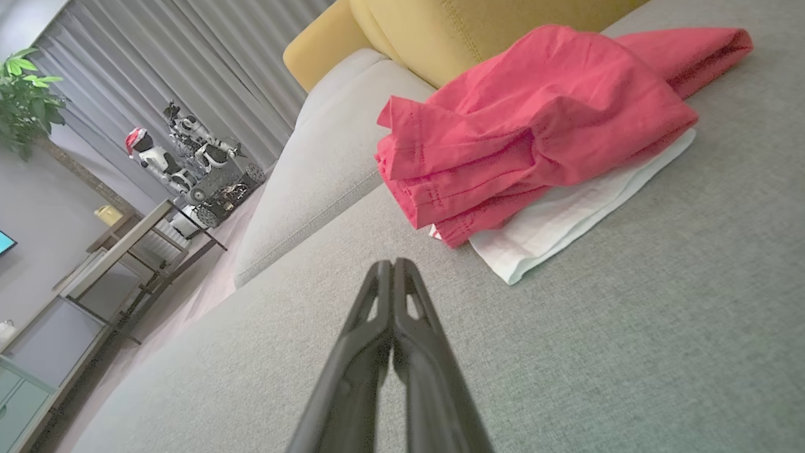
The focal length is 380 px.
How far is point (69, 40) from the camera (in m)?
3.21
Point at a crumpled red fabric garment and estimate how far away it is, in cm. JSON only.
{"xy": [536, 118], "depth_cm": 19.5}
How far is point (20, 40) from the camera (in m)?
3.11
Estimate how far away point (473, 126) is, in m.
0.21
